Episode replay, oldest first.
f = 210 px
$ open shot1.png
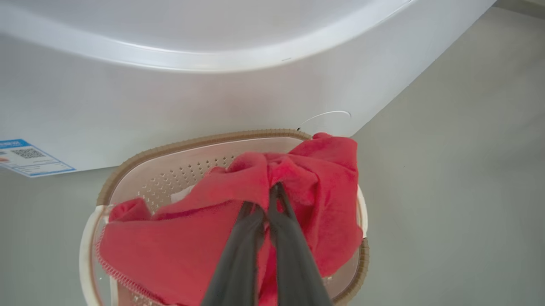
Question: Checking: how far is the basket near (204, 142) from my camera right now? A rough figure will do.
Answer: 25 cm.

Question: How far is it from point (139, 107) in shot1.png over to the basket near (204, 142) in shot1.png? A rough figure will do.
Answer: 8 cm.

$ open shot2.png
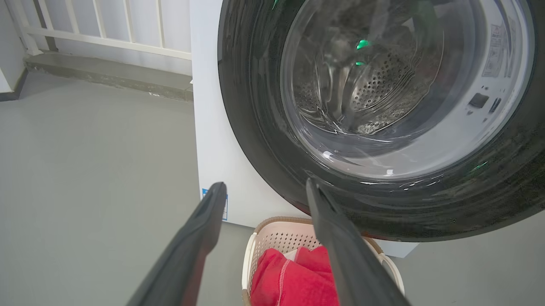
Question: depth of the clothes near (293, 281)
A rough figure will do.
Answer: 34 cm.

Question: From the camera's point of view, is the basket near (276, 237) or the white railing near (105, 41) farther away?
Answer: The white railing.

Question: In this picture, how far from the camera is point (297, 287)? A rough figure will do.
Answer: 33 cm.

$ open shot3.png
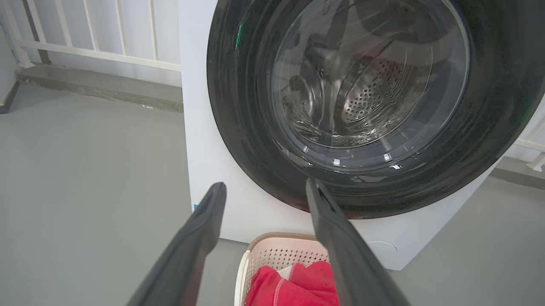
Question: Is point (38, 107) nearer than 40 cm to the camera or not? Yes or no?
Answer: No.

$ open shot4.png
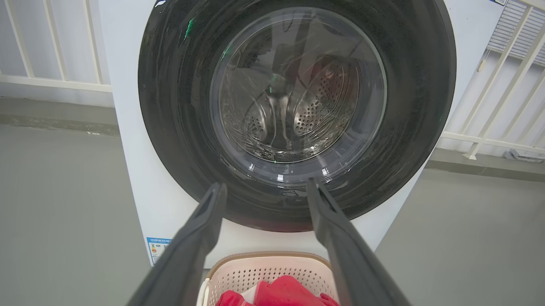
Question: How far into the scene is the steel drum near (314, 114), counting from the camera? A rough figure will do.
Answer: 38 cm.

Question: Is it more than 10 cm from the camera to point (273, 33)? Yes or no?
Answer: Yes.

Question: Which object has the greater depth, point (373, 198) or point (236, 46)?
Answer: Point (373, 198).

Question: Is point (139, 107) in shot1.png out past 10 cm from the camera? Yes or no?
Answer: Yes.

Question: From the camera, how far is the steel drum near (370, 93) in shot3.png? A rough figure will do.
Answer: 36 cm.

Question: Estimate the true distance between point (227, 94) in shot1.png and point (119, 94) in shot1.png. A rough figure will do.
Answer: 11 cm.

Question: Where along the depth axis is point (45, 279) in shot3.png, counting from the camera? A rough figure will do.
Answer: 39 cm.

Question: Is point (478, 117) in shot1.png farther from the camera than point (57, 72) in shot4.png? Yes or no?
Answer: No.

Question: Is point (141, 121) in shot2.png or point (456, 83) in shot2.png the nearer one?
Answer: Point (456, 83) in shot2.png.

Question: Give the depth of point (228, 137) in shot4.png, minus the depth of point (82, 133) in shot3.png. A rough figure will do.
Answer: -47 cm.

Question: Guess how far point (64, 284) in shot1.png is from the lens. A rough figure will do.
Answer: 25 cm.

